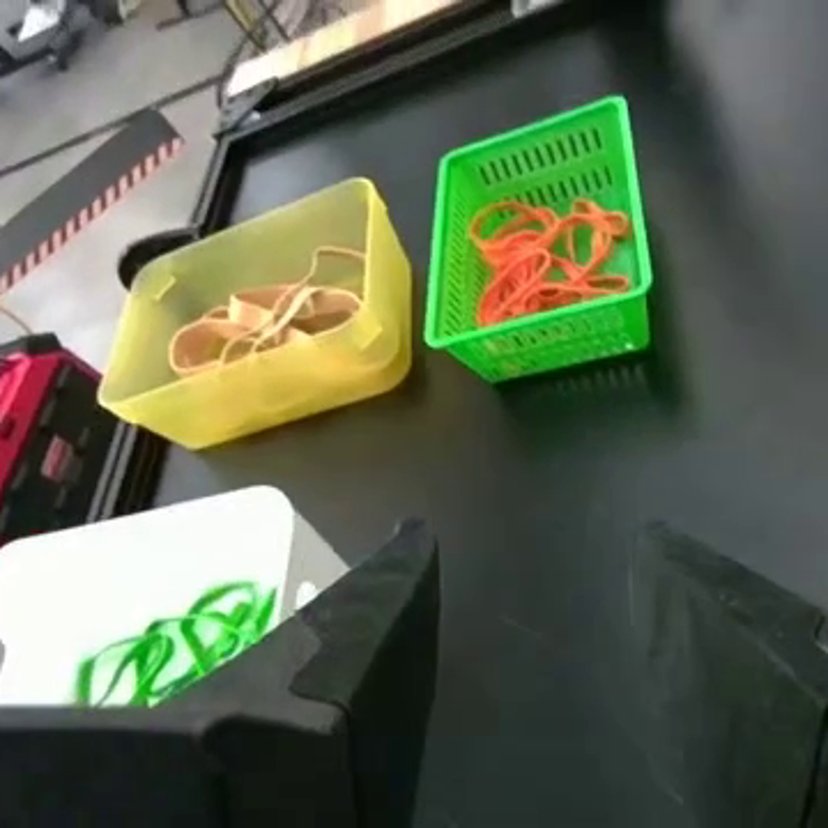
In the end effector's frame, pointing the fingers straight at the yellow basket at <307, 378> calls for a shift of 10.4 centimetres to the left and 6.8 centimetres down.
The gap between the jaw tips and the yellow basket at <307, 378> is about 33.8 centimetres.
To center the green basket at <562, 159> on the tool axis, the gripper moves 4.4 centimetres to the right and 5.0 centimetres up.
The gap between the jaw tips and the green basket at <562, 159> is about 38.1 centimetres.
